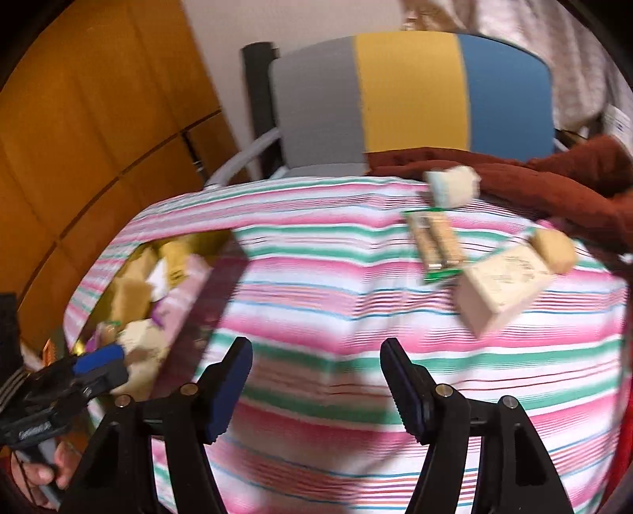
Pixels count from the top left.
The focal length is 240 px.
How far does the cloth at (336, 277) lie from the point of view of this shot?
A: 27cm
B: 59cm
A: 27cm
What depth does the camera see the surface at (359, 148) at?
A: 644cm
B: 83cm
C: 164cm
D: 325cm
B: 83cm
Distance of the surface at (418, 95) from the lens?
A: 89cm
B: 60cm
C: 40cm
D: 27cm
B: 60cm
